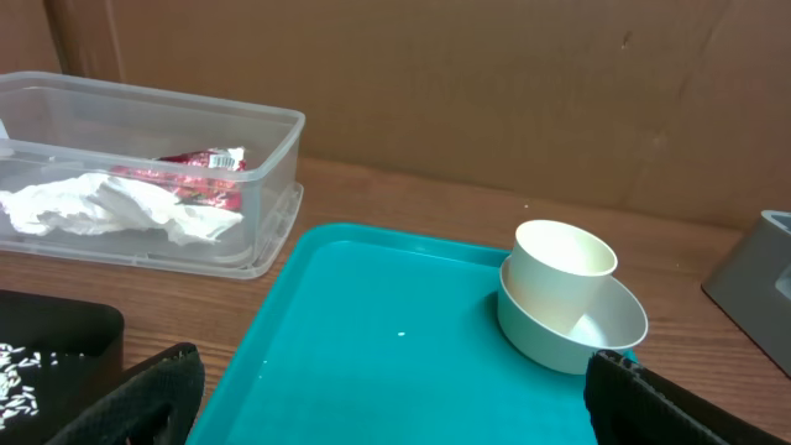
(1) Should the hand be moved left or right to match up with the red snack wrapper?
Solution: Left
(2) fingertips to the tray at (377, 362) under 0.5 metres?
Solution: Yes
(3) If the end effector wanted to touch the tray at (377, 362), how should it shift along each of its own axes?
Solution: Left: 0.014 metres, down: 0.153 metres, forward: 0.152 metres
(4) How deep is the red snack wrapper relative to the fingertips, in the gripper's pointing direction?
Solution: 0.229 metres
